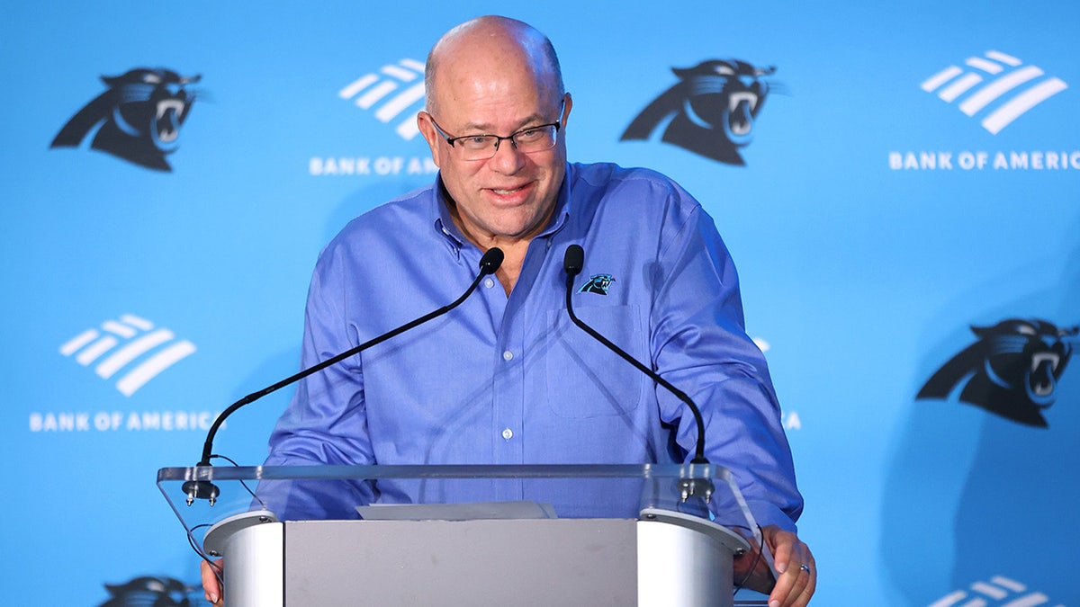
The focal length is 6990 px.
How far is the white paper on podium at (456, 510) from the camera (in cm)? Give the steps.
Edges: (358, 513), (553, 510)
Real size ≈ 18.7 cm
Apparent size = √((553 - 358)² + (513 - 510)²) = 195 px
Distance from the camera = focal length · real size / apparent size = 6990 · 18.7 / 195 = 670.3 cm
